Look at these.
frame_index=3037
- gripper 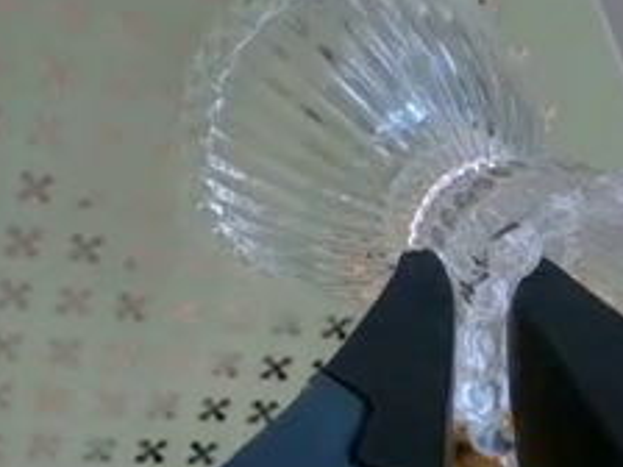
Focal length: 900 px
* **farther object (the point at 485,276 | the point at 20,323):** point at 20,323
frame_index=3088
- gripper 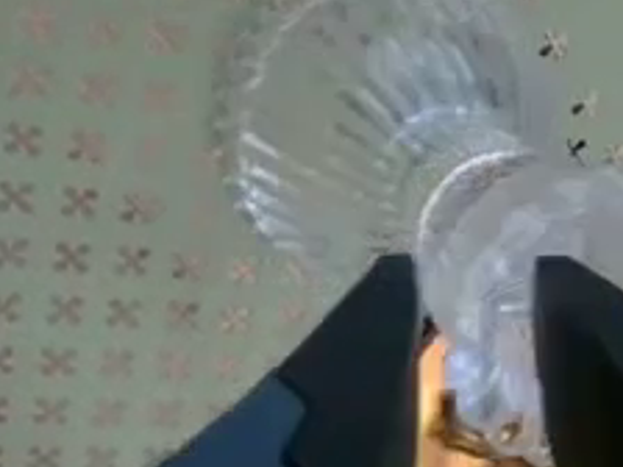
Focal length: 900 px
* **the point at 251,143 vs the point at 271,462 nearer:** point at 271,462
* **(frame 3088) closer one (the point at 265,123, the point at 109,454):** point at 265,123
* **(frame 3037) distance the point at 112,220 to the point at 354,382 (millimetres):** 119
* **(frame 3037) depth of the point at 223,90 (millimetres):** 175
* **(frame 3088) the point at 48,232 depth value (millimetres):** 179
